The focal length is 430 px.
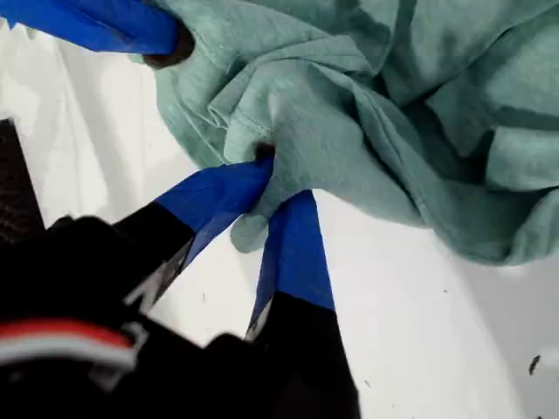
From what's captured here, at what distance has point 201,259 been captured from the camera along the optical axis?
409 mm

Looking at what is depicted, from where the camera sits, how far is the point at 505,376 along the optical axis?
242mm

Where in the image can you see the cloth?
[410,113]

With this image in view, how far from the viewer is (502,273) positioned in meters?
0.236
